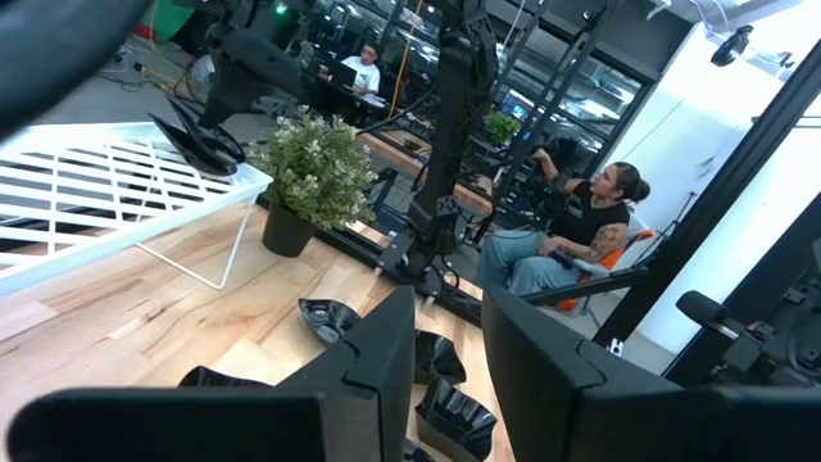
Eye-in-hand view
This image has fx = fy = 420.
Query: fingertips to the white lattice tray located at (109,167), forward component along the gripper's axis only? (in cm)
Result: Roughly 25.1 centimeters.
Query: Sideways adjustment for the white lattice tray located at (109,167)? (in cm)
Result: 26.9 centimeters to the left, approximately.
